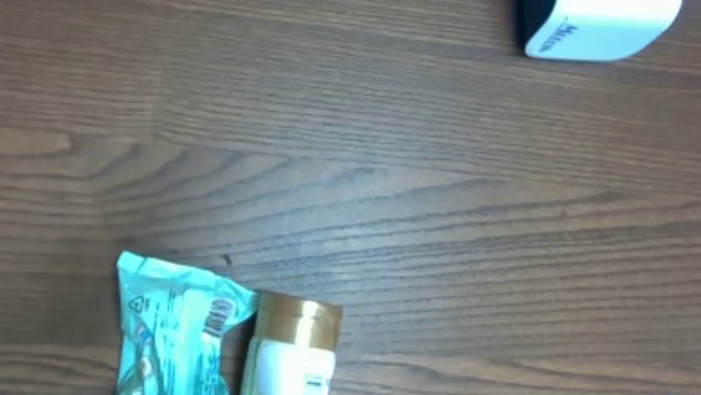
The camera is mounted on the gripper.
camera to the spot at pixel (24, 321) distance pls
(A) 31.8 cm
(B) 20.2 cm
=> A
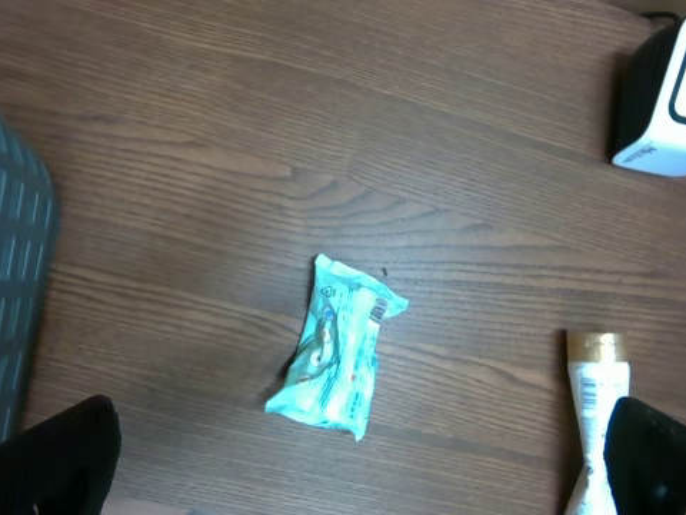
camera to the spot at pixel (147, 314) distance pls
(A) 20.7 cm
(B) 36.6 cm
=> B
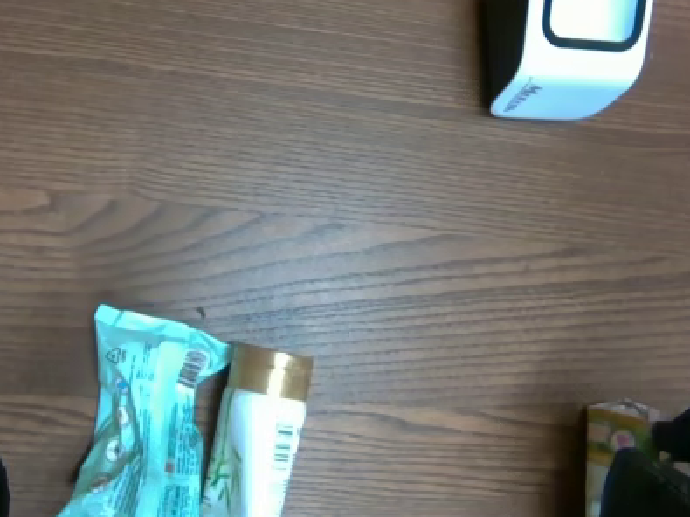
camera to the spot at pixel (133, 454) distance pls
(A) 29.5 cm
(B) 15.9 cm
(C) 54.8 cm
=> A
